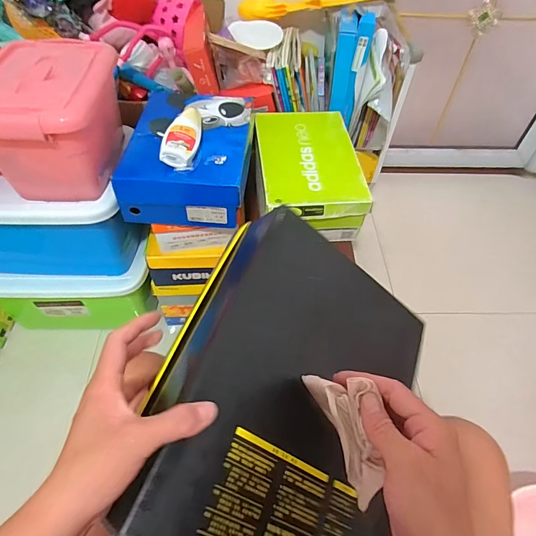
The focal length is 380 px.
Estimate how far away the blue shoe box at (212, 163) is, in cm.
71.7
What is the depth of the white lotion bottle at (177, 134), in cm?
65.6
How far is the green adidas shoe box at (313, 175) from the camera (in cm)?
77.9
